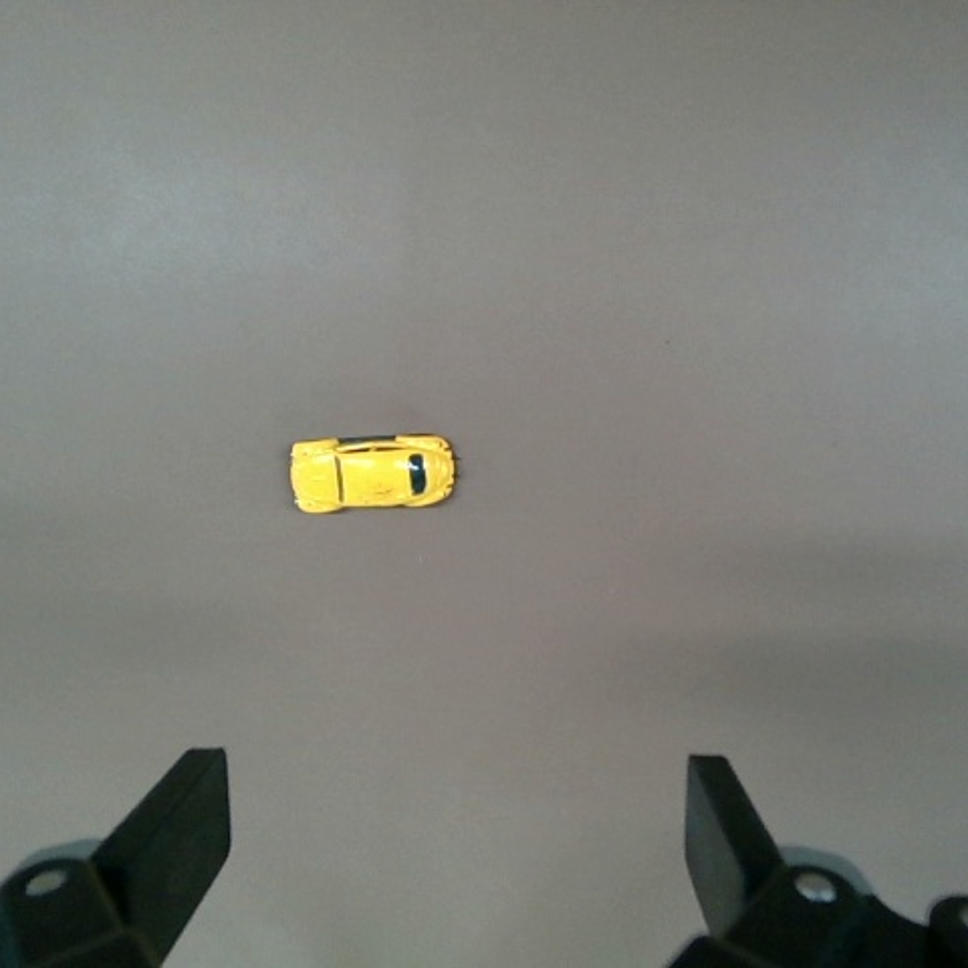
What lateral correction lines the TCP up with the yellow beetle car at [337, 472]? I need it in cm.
For the fingers to line up with the yellow beetle car at [337, 472], the hand should shift 9.8 cm left.
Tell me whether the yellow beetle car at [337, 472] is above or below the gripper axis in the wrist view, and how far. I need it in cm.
Relative to where the jaws point in the wrist view, the yellow beetle car at [337, 472] is 3.0 cm up.
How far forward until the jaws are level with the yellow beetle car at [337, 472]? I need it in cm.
The forward distance from the fingertips along the gripper's pointing direction to the yellow beetle car at [337, 472] is 33.5 cm.
